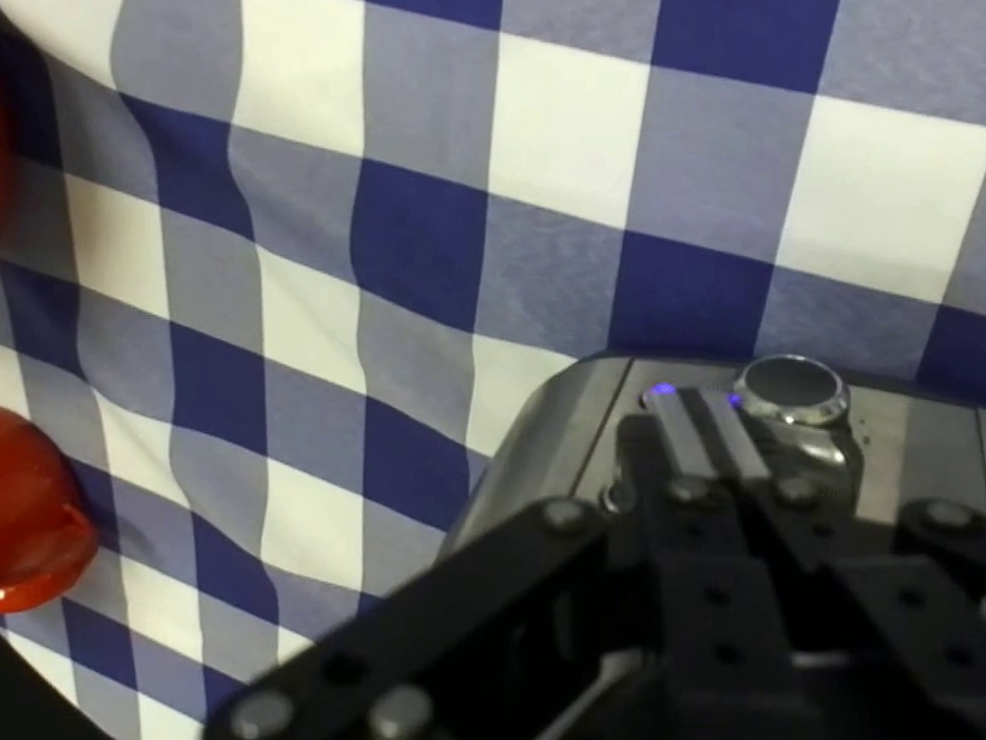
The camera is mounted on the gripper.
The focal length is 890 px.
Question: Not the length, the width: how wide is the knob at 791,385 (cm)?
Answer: About 2.5 centimetres.

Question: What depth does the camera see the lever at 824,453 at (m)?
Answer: Close to 0.193 metres.

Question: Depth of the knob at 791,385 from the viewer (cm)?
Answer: Roughly 20.1 centimetres.

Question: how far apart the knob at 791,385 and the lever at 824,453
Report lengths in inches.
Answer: It's about 0.7 inches.

